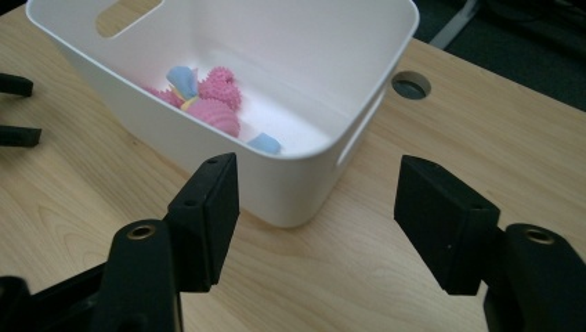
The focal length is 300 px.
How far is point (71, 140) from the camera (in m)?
0.337
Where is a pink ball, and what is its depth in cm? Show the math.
Location: (208, 109)
Edges: (194, 102), (239, 125)
Apparent size = √((239 - 194)² + (125 - 102)²) = 51 px
Physical size ≈ 5.2 cm
Depth = focal length · physical size / apparent size = 300 · 5.2 / 51 = 30.6 cm
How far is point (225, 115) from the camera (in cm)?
30.5
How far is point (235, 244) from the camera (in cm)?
28.2
